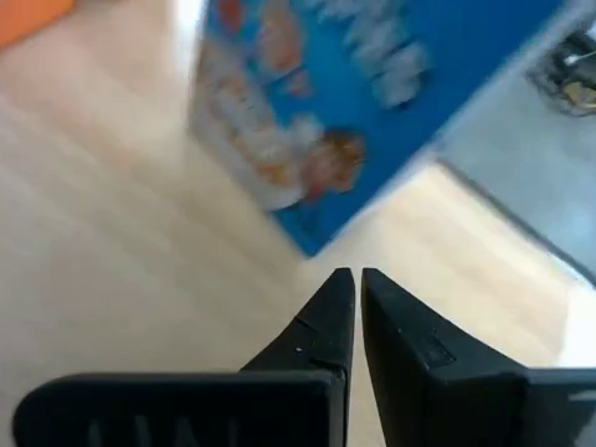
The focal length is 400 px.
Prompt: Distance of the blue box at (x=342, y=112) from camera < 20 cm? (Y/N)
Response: Y

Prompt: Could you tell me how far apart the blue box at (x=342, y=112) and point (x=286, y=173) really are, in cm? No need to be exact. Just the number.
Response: 4

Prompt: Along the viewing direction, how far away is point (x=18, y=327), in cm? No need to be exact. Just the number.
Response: 11

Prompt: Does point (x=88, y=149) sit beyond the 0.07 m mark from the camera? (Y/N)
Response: Y

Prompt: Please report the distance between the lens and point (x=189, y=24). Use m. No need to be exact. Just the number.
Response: 0.18

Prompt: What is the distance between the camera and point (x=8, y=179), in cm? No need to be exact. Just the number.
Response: 13

